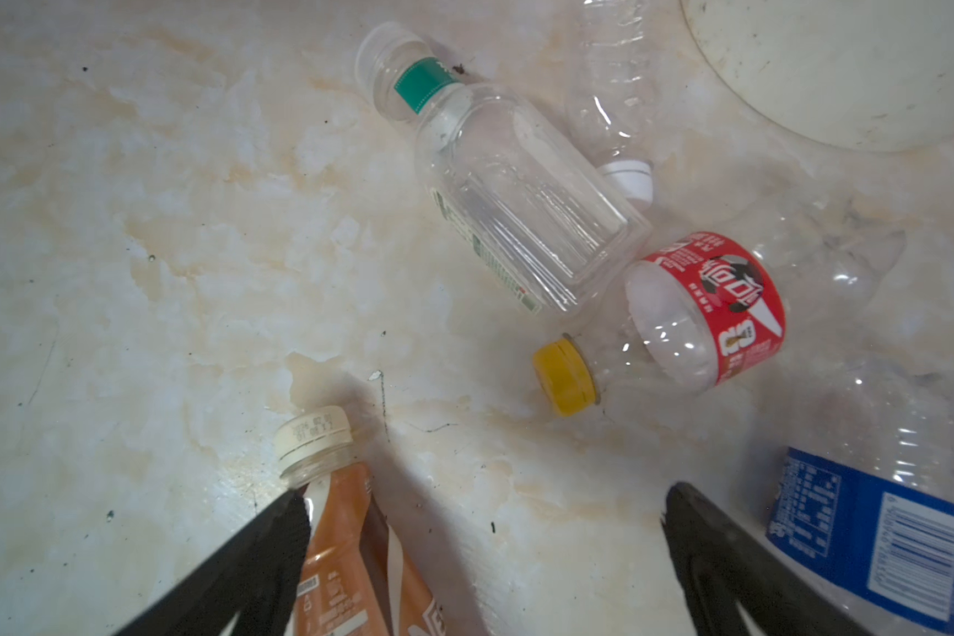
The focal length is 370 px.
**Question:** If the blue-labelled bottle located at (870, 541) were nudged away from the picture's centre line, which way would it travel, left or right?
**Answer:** right

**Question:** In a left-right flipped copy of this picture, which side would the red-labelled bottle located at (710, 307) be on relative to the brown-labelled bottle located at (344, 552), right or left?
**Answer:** left

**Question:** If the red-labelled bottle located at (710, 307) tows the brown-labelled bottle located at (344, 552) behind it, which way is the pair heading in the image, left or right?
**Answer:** right

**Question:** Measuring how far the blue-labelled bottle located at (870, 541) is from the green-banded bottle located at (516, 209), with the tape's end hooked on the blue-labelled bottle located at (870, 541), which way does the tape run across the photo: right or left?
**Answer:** left

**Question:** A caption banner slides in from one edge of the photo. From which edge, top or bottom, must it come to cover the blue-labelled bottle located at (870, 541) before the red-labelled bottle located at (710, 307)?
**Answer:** bottom

